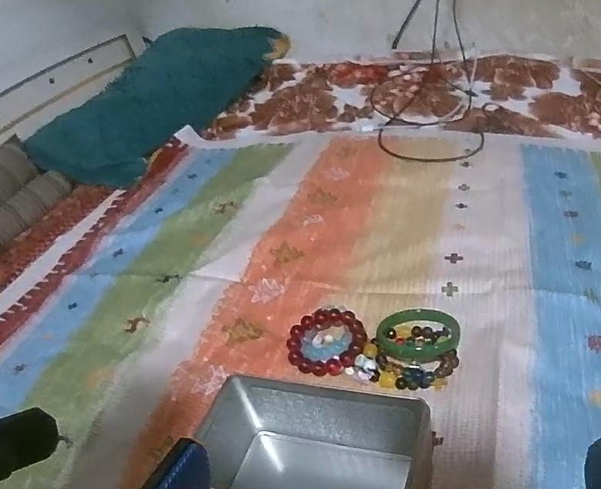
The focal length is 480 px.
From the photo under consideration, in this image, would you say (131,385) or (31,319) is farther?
(31,319)

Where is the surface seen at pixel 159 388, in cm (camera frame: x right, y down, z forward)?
(-13.2, 12.3, 40.3)

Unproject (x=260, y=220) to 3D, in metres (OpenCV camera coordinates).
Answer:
(-0.053, -0.032, 0.628)

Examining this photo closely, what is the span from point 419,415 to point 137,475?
0.722 feet

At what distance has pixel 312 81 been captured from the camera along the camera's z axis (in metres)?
1.062

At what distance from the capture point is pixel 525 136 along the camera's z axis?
737 mm

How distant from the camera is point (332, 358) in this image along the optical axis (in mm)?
395

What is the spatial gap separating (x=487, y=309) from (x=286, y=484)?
9.41 inches

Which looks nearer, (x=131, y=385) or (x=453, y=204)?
(x=131, y=385)

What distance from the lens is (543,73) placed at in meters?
0.875

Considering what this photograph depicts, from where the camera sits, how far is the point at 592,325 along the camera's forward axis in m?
0.362

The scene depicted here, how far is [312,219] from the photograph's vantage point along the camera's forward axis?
607 mm

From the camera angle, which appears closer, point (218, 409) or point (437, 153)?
point (218, 409)

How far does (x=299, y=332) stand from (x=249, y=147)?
0.527 m

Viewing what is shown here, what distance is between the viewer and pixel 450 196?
59.7 centimetres

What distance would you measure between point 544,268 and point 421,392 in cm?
20.2

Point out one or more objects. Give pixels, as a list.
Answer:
- green bangle (416, 331)
- red bead bracelet (328, 342)

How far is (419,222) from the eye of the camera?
1.838 feet
